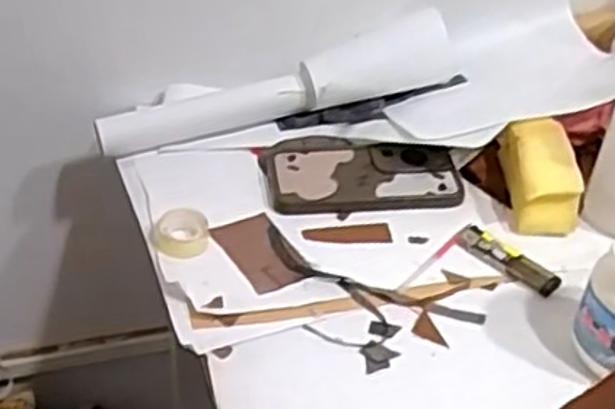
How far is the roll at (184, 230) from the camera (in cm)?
70.8
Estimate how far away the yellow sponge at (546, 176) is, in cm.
72.5
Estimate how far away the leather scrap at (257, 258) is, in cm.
70.0
